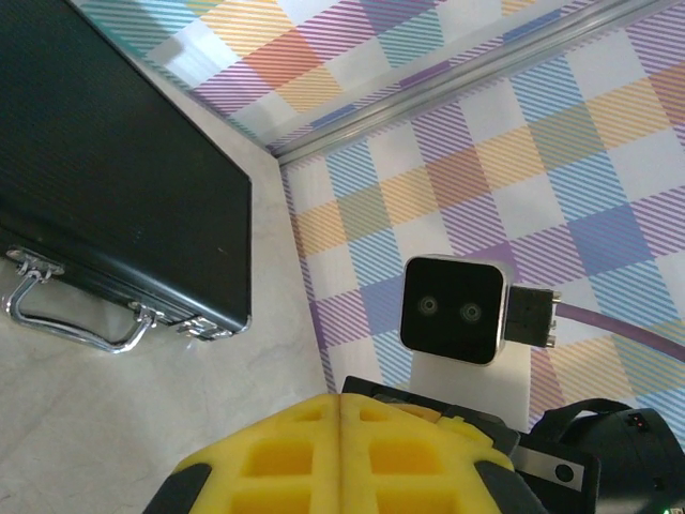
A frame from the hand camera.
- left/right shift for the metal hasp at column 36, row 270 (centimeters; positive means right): -19.8
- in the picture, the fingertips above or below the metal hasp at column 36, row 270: below
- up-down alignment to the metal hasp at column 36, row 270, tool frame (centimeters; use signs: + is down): 5.5
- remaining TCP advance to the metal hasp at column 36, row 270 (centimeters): 17.6
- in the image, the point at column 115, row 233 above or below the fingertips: above
